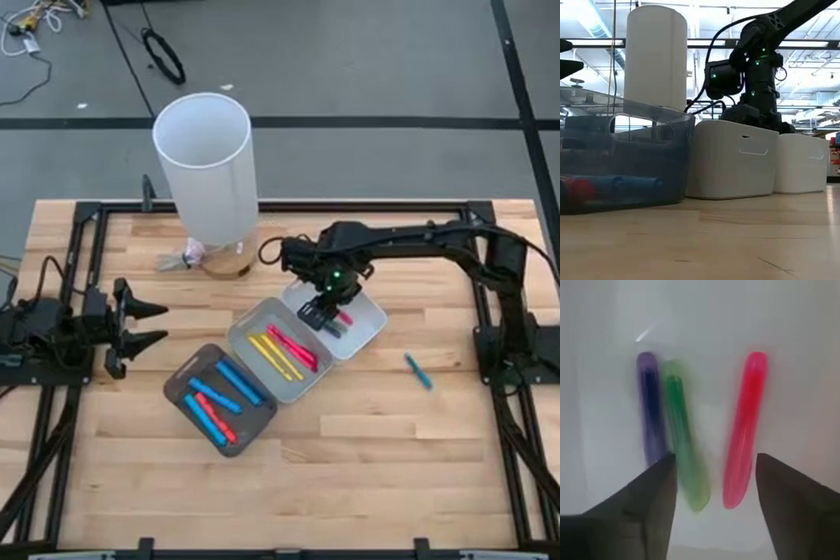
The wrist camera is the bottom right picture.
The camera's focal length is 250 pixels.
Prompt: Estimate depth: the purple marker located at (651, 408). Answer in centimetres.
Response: 12.9 centimetres

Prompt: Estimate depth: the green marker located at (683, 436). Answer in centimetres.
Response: 13.5 centimetres

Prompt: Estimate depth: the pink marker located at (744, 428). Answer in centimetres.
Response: 13.3 centimetres

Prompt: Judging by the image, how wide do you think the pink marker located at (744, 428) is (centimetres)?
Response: 1.2 centimetres

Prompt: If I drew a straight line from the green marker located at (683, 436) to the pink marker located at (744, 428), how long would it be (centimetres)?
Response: 3.3 centimetres

